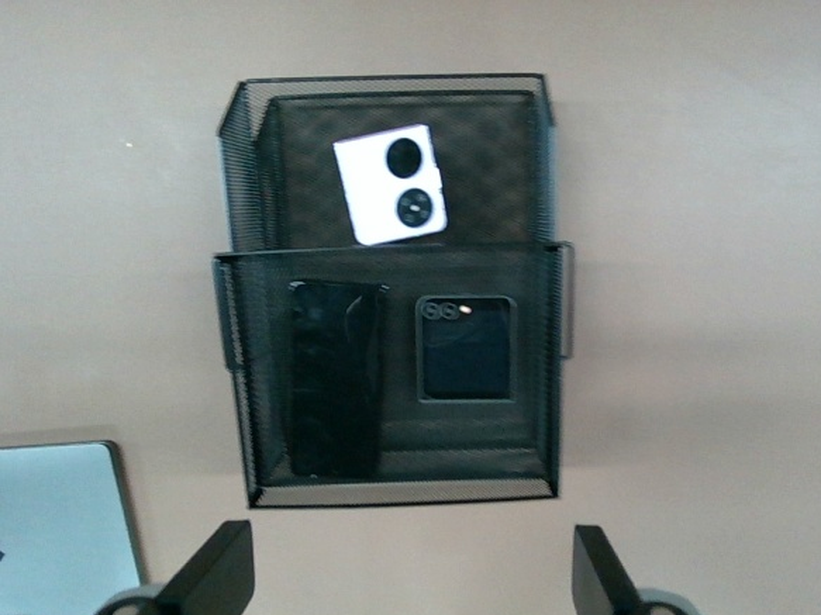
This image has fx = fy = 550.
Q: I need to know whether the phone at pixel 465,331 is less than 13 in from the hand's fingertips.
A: yep
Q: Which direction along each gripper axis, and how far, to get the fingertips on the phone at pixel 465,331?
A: right: 0.8 in / up: 1.5 in / forward: 9.7 in
